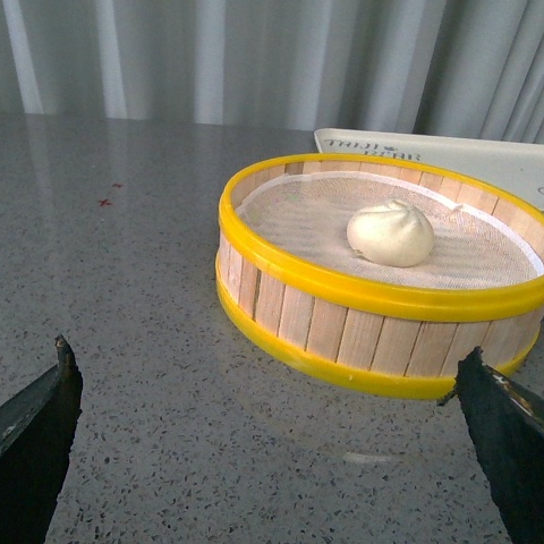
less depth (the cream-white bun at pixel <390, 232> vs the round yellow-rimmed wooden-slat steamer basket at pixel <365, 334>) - the round yellow-rimmed wooden-slat steamer basket
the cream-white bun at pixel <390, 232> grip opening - 5.6 centimetres
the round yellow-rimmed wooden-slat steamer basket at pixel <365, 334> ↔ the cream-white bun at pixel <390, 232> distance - 9.7 centimetres
